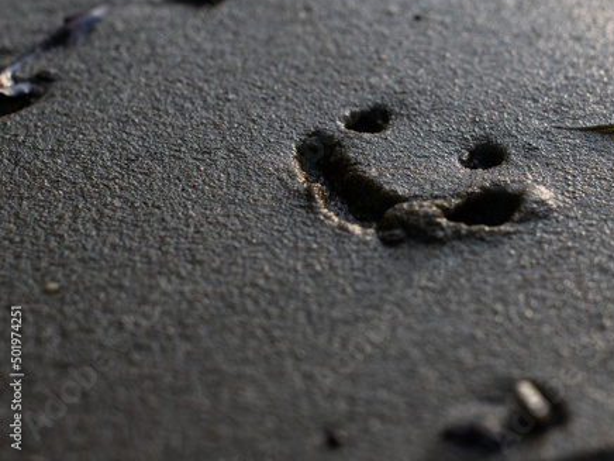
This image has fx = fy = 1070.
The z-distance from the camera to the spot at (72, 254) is 25 centimetres.
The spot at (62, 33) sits 33 centimetres from the camera.
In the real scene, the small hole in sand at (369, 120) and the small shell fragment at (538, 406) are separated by 10 centimetres, point to point.
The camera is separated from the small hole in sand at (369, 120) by 30 centimetres.
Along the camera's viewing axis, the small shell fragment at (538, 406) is 22 centimetres out.
